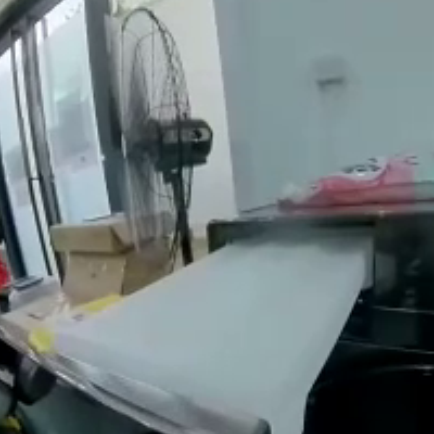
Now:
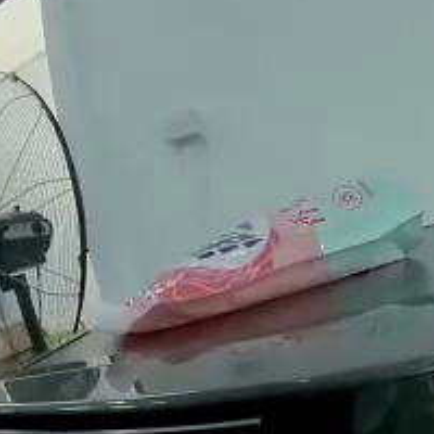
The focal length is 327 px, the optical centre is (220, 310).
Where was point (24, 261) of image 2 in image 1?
[181, 161]
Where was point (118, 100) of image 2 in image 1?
[274, 38]
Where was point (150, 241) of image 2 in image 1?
[286, 161]
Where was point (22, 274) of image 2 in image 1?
[178, 172]
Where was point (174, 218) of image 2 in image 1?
[310, 145]
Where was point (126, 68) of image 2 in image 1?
[284, 10]
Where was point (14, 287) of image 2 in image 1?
[171, 181]
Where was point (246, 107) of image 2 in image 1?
[386, 61]
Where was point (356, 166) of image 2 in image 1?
out of view
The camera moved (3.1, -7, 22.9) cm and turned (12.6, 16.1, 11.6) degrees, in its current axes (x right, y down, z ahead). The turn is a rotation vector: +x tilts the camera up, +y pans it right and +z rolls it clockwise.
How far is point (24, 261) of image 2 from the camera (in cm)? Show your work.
Same point in image 1: (181, 161)
Lens distortion: too large to triangulate
Estimated depth ≈ 72.8 cm
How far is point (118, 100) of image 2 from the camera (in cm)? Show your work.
Same point in image 1: (274, 38)
Lens distortion: too large to triangulate
Estimated depth ≈ 82.0 cm
